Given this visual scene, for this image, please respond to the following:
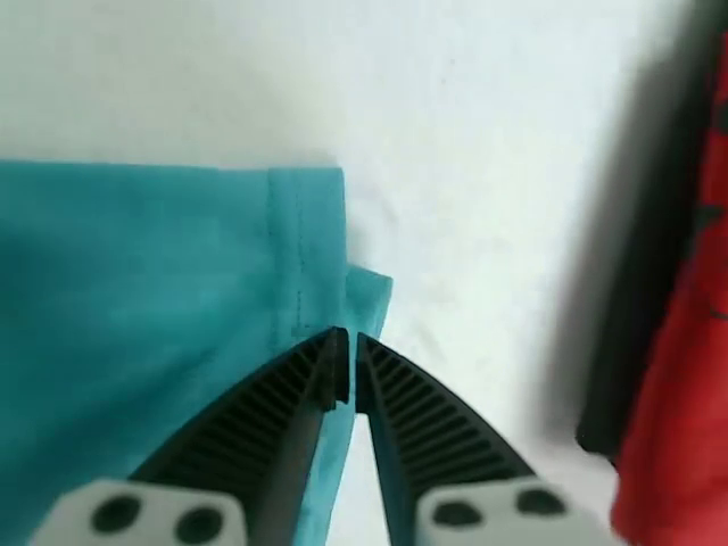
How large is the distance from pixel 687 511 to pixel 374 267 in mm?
98

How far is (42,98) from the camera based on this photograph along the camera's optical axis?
13.5cm

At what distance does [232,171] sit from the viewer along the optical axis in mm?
140

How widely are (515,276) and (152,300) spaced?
10.3 cm

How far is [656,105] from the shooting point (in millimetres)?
131

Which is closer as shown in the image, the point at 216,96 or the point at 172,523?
the point at 172,523

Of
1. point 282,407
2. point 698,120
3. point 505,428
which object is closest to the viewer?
point 282,407

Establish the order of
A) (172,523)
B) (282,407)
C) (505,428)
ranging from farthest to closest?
(505,428) → (282,407) → (172,523)

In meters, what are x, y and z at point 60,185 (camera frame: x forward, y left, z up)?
(0.138, 0.084, 0.023)

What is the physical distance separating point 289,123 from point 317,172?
0.048 ft

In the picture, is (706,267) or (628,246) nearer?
(706,267)

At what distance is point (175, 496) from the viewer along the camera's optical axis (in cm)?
7.4

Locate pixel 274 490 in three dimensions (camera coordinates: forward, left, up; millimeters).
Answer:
(86, 17, -36)

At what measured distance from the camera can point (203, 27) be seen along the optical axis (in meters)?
0.128

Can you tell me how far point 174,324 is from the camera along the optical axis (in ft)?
0.481

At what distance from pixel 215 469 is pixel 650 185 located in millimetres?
124

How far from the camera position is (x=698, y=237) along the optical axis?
0.116 meters

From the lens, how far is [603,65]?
129 millimetres

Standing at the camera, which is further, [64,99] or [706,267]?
[64,99]

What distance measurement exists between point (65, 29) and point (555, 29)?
0.122 meters

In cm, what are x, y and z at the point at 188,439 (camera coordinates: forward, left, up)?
(9.1, 3.3, -2.9)

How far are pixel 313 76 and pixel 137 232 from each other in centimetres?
6.3

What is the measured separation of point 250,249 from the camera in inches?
5.62
